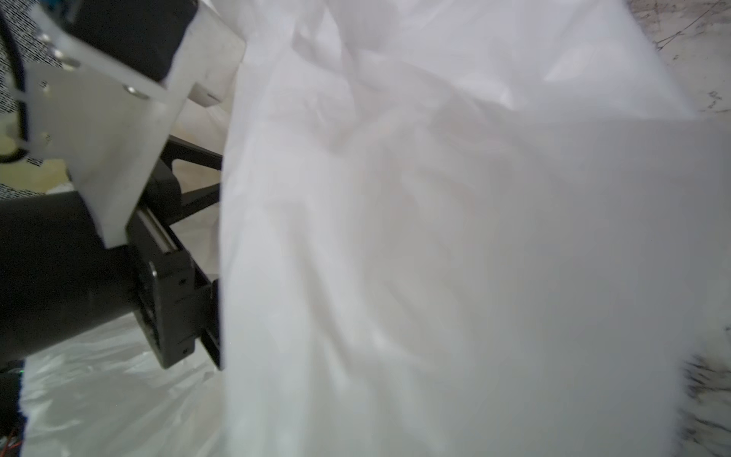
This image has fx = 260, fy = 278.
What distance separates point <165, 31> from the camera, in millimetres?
74 millimetres
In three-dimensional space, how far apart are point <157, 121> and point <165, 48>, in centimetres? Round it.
2 centimetres
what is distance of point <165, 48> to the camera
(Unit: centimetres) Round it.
8 centimetres
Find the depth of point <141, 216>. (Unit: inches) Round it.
4 inches
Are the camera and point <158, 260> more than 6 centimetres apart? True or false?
true
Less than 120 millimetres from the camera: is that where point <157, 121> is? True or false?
true
